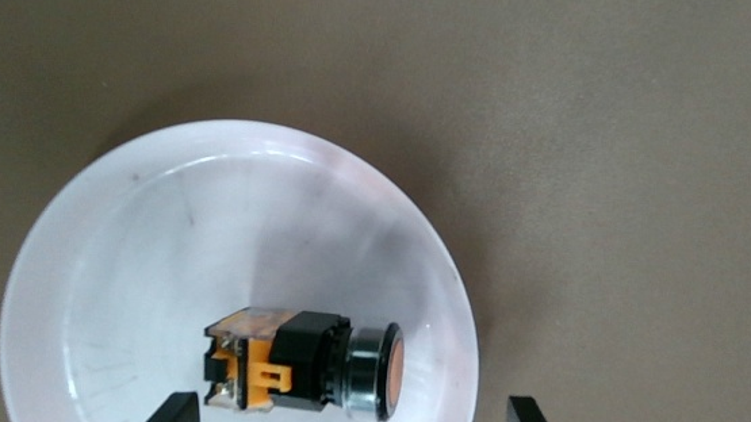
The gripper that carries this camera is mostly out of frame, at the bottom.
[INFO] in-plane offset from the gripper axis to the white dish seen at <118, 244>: Left 10.2 centimetres / up 4.3 centimetres.
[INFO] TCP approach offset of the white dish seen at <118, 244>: 5.8 centimetres.
